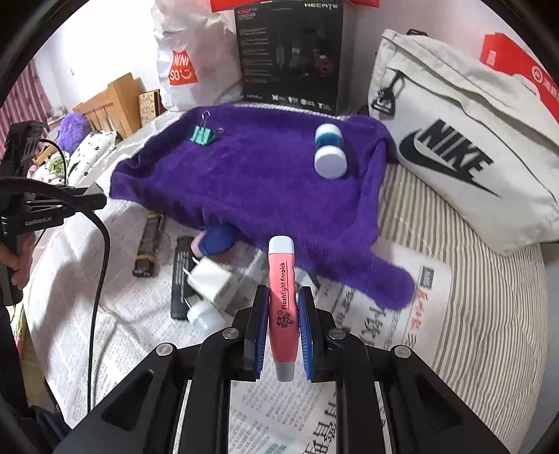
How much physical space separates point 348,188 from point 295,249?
0.11 metres

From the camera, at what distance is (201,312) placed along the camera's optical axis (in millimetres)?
137

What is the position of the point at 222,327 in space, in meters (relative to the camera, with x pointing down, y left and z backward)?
(0.064, 0.044, -0.139)

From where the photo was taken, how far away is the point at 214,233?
0.17m

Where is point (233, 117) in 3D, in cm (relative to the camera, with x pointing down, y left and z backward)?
(-20.0, 8.5, -31.2)

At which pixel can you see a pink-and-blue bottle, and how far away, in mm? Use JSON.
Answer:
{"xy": [215, 240], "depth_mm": 164}

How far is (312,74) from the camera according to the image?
29.8cm

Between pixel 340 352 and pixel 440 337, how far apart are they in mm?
137

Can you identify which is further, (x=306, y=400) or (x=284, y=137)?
(x=284, y=137)

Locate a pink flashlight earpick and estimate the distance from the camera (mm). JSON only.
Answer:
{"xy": [282, 300], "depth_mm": 112}

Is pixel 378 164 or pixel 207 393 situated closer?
pixel 207 393

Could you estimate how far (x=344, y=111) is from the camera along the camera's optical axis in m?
0.36

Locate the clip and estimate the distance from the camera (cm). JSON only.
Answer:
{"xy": [202, 136], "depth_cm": 29.0}

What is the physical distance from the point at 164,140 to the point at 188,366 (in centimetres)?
34.2

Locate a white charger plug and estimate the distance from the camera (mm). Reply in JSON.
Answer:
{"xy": [209, 279], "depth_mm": 150}

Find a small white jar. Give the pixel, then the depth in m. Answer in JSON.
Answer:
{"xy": [204, 314], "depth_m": 0.137}

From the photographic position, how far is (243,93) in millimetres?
390

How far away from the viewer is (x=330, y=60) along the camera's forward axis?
0.857 feet

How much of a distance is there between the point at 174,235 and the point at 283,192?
4.90 inches

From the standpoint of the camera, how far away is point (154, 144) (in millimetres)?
273

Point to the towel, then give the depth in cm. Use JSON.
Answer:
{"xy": [251, 178], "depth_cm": 24.1}

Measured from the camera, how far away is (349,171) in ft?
0.78

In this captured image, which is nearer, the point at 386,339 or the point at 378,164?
the point at 386,339
